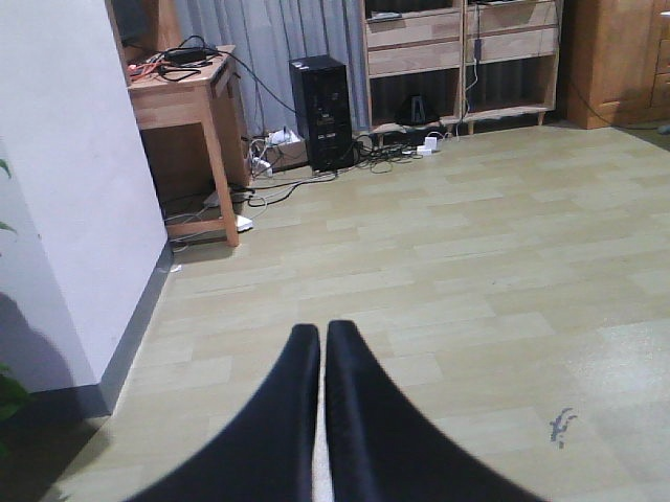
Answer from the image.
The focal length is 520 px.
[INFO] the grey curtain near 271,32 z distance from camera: 336 cm.
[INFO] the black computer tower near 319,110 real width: 25 cm.
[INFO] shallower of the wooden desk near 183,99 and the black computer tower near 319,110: The wooden desk.
